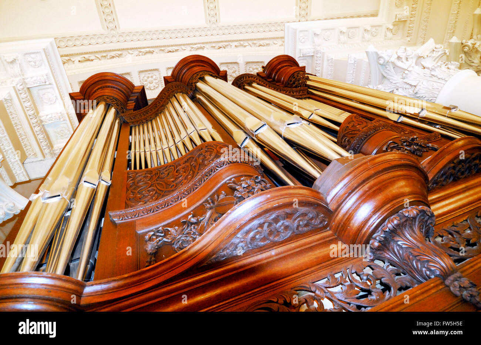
### Need depth of the plaster scroll ornament near (411, 70) from the camera.
12 feet

